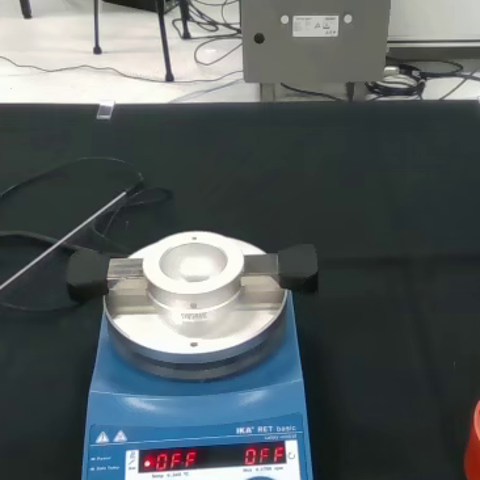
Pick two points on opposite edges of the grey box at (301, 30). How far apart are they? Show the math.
True size ≈ 42.3 cm
Edges: (243, 30), (387, 30)
Size in pixels = 387 - 243 = 144 px
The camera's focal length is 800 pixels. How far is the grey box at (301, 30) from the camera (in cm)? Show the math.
Distance from the camera = focal length · true size / size in pixels = 800 · 42.3 / 144 = 235.0 cm
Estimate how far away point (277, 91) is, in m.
2.566
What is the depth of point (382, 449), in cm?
62.4
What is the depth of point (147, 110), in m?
1.038
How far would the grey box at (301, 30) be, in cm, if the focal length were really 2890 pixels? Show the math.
Distance from the camera = focal length · true size / size in pixels = 2890 · 42.3 / 144 = 848.9 cm
